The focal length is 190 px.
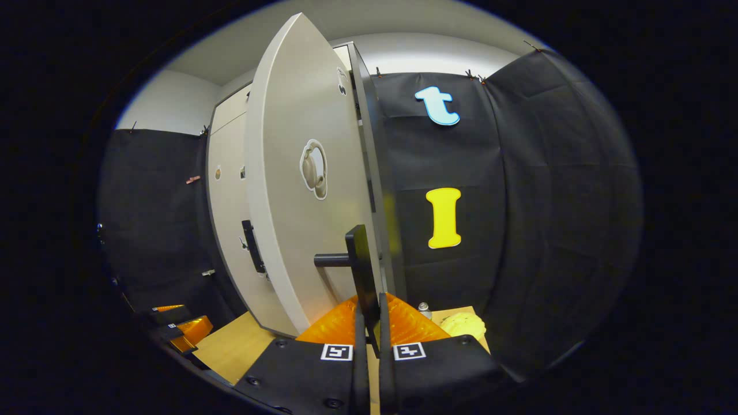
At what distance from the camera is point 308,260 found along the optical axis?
105mm

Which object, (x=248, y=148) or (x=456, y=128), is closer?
(x=248, y=148)

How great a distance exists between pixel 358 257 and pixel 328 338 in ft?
0.180

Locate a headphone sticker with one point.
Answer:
[313, 170]

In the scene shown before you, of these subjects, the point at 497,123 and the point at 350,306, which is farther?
the point at 497,123

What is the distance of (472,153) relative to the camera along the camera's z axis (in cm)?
65.0

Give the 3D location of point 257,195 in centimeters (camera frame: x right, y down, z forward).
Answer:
(-5.8, -1.0, 8.2)

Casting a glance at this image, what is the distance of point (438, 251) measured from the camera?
66.9 cm

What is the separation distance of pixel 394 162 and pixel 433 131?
229mm

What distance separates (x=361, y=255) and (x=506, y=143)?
890mm

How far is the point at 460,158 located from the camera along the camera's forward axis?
648 mm

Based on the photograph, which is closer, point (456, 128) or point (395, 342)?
point (395, 342)

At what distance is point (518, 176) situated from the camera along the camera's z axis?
0.602 m

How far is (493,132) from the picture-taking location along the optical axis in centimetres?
63.8

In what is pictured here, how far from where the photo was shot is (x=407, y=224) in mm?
652

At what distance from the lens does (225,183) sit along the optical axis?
0.218 m

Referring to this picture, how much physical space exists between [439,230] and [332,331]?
0.651m

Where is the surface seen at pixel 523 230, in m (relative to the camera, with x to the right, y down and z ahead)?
(0.673, 0.094, 0.605)

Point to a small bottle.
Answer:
[424, 309]
